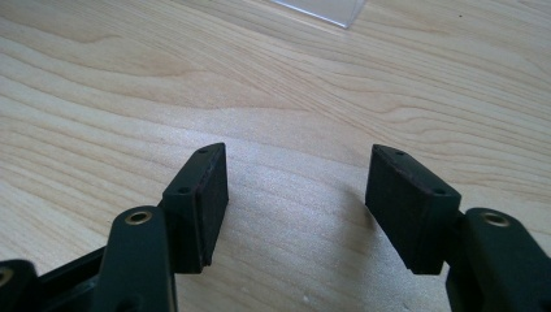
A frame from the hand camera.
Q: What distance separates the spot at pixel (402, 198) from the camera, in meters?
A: 0.077m
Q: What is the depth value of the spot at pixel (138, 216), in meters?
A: 0.064m
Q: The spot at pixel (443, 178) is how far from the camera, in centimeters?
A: 11.9cm
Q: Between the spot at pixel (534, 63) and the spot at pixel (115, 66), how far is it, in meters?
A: 0.227m
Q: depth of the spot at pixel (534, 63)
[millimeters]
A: 159mm
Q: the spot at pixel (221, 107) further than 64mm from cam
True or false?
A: true
